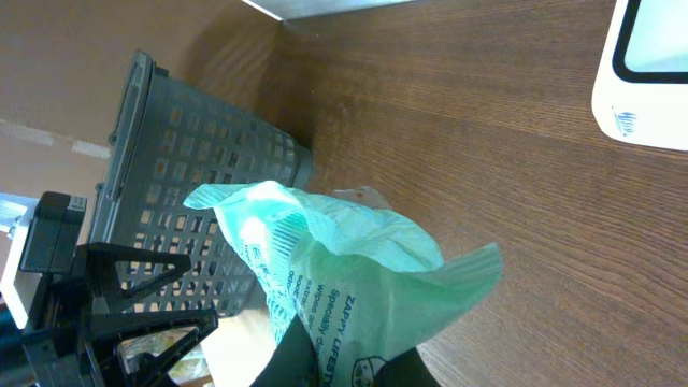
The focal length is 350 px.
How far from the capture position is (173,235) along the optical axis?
48.4 cm

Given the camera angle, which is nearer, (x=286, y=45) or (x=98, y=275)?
(x=98, y=275)

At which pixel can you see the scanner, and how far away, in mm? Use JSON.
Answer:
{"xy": [645, 74], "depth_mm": 212}

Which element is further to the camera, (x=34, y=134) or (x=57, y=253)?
(x=34, y=134)

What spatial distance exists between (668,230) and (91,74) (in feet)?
3.155

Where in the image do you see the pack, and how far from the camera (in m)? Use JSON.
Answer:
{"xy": [344, 268], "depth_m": 0.080}

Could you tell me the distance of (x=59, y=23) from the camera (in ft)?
2.289

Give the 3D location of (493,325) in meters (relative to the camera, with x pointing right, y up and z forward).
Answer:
(0.140, -0.122, 0.317)

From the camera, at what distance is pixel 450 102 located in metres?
0.406

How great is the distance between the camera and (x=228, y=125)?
0.486m

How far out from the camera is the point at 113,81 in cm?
77.2

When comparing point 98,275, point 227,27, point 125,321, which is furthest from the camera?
point 227,27

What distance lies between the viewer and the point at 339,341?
0.233 ft

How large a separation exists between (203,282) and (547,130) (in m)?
0.506

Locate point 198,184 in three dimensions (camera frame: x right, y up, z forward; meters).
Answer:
(-0.198, 0.011, 0.483)

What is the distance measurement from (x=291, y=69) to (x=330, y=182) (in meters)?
0.333

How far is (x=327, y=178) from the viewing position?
56.9cm

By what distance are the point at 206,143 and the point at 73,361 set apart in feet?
1.025

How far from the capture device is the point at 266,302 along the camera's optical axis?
25.59 inches
